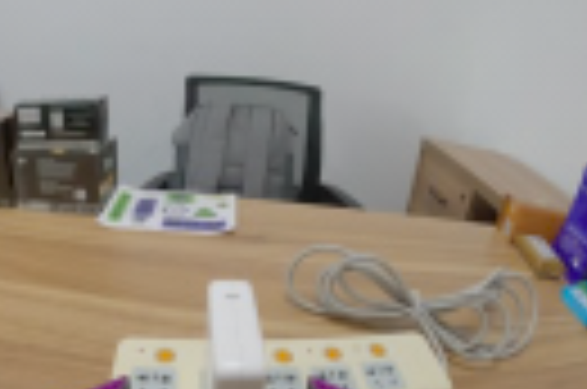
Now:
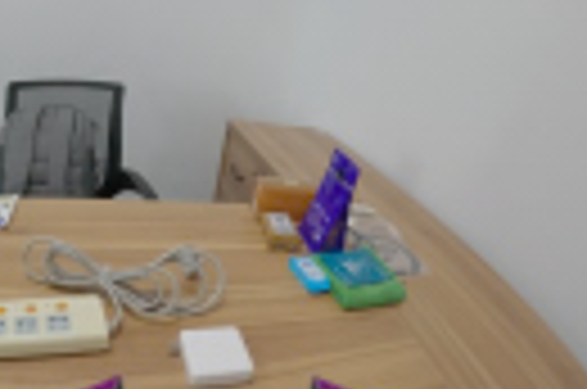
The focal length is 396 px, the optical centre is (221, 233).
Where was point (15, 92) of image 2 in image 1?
[195, 87]
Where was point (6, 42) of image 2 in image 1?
[170, 40]
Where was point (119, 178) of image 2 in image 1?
[318, 191]
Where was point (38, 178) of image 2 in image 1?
[230, 183]
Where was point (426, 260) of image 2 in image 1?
out of view
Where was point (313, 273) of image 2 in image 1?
out of view
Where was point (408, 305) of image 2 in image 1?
out of view
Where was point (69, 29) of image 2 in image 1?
[242, 30]
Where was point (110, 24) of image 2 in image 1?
[286, 28]
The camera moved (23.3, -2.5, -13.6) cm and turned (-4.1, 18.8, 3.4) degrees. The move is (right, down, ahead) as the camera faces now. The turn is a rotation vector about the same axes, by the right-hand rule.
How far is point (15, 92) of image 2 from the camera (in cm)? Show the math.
Same point in image 1: (195, 87)
Lens distortion: too large to triangulate
Estimated depth: about 113.1 cm
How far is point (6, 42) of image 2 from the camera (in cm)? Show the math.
Same point in image 1: (170, 40)
Lens distortion: too large to triangulate
Estimated depth: about 140.9 cm
